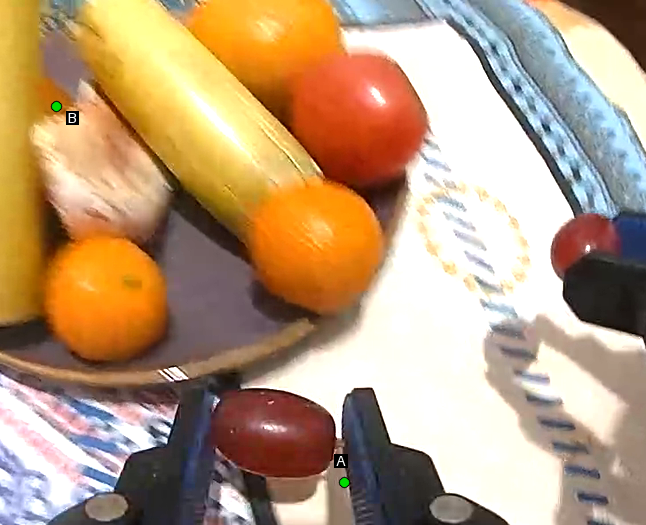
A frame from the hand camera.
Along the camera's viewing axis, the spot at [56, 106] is 16.2 centimetres out.
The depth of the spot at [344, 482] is 14.8 centimetres.
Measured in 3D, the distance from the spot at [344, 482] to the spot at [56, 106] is 15.1 centimetres.
